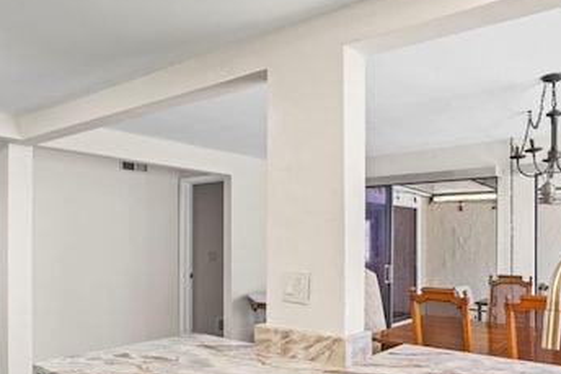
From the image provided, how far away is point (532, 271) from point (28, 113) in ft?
13.6

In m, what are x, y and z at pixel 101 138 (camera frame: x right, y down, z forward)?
(-1.37, -0.36, 4.20)

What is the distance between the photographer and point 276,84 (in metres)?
1.98

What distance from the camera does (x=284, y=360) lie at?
5.72 ft

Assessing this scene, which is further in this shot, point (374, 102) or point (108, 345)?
point (108, 345)

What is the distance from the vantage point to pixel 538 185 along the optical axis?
428cm

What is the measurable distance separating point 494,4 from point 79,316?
4.63 meters

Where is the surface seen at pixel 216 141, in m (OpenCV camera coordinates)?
(-0.55, -0.39, 4.69)

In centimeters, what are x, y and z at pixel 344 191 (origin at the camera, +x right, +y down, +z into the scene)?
(23, 2, 171)

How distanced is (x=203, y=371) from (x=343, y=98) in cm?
103

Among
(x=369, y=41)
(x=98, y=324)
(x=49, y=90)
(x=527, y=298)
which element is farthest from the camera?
(x=98, y=324)

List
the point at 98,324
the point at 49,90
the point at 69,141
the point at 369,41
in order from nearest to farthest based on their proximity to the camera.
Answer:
the point at 369,41, the point at 49,90, the point at 69,141, the point at 98,324

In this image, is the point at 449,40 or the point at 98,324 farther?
the point at 98,324

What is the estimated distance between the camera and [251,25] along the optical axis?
1.99 metres

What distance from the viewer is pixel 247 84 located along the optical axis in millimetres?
2203

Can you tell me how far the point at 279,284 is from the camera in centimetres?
188

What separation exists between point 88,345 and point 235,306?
143 cm

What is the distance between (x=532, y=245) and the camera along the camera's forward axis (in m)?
4.22

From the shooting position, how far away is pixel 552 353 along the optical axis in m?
2.37

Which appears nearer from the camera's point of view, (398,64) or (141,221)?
(398,64)

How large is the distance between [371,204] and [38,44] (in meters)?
3.97

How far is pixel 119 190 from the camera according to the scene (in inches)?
210

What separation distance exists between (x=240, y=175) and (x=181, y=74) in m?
3.07
